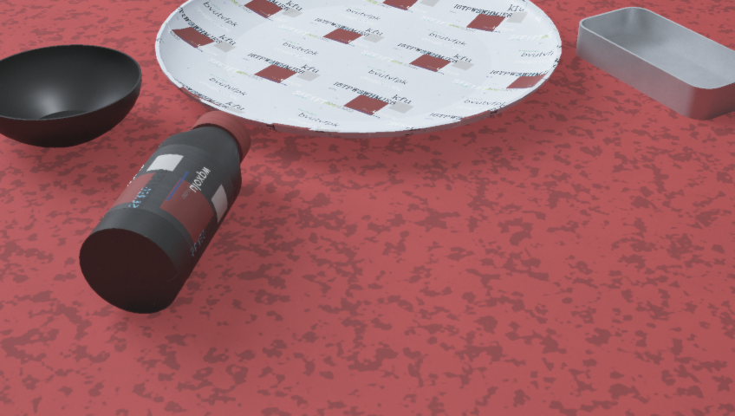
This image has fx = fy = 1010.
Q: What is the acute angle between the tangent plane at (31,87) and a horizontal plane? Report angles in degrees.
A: 46
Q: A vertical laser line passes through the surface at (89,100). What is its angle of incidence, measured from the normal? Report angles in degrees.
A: 34
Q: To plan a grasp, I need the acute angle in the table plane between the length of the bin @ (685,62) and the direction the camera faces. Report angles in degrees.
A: 31
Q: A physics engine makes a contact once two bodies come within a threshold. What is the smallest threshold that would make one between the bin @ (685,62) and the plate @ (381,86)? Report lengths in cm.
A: 1.5
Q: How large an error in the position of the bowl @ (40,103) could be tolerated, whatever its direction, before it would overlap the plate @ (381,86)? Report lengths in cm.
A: 1.9
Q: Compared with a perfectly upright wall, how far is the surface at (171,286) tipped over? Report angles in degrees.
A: 0
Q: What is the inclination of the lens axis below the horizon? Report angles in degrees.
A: 34
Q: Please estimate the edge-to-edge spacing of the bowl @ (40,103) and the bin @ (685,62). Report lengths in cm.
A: 27.3
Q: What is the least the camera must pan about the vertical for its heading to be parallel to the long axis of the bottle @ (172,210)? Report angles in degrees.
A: 13
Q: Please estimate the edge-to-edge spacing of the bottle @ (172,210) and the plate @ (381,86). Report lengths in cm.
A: 2.5
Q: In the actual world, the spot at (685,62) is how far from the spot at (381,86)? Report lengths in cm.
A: 19.4
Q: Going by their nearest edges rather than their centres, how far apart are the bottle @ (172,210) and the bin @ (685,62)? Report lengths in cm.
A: 24.1
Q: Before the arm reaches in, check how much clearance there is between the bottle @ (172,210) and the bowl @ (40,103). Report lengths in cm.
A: 4.5
